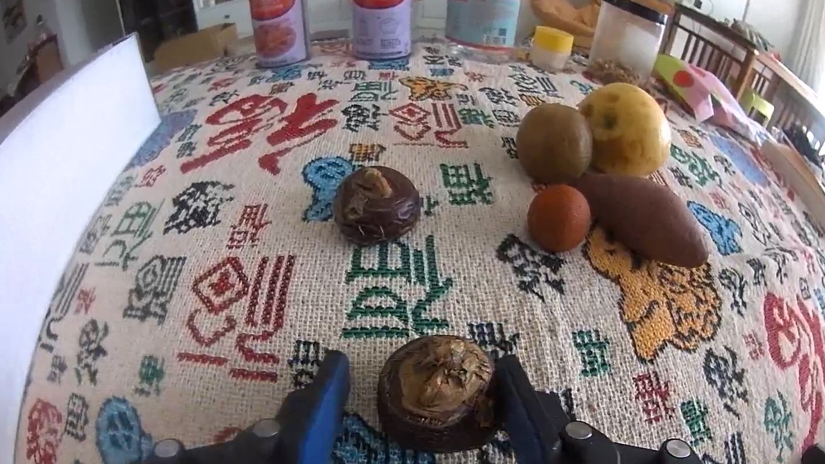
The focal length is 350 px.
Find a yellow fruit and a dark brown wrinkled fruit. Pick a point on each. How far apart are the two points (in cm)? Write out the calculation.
Yellow fruit: at (631, 131), depth ≈ 16.6 cm
Dark brown wrinkled fruit: at (435, 405), depth ≈ 9.3 cm
Offset across the image ≈ 16.7 cm
Depth offset = 16.6 - 9.3 = 7.3 cm
Distance = √(offset across the image² + depth offset²) = √(16.7² + 7.3²) = 18.2 cm
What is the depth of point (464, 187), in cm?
19.0
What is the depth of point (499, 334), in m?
0.136
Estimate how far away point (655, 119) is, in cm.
16.2
